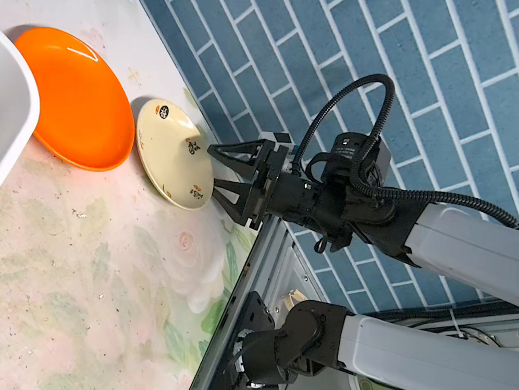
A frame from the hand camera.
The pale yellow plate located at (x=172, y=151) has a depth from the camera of 49.2 centimetres.
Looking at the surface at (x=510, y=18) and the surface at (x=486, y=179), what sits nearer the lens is the surface at (x=510, y=18).
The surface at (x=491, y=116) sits 58.9 centimetres from the camera.
